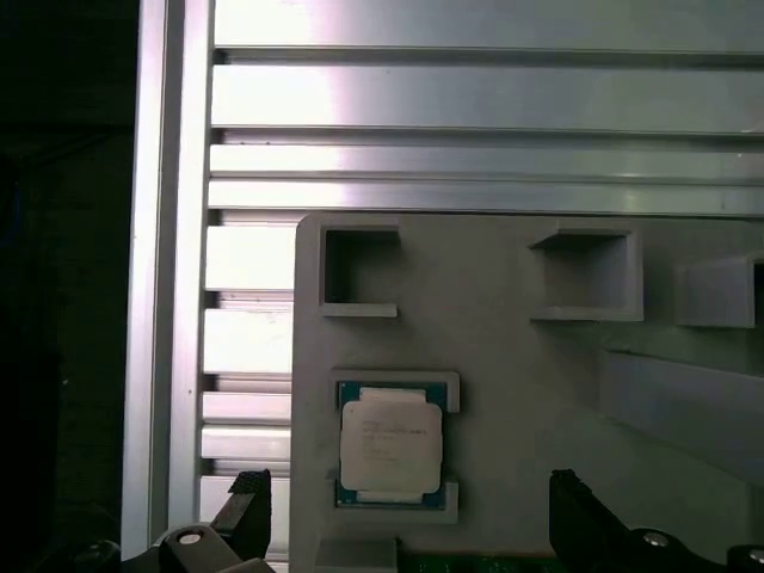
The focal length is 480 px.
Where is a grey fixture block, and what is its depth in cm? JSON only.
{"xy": [720, 291], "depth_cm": 19.1}
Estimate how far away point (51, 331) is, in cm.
107.5
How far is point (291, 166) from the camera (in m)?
0.231
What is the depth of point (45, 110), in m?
1.093
